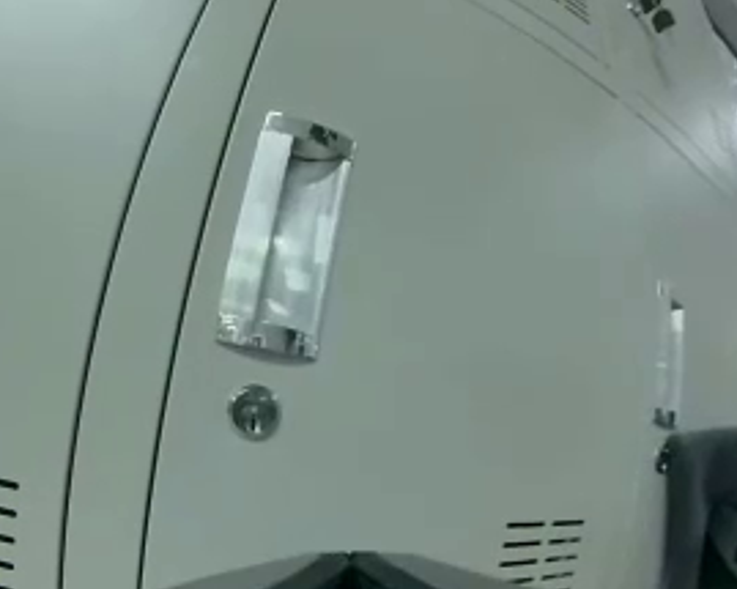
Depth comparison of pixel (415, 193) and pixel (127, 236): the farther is pixel (415, 193).
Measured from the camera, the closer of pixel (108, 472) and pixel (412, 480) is pixel (108, 472).
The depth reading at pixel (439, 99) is 223 mm.
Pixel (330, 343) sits 173 mm from the camera.
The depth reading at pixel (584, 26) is 312 mm.
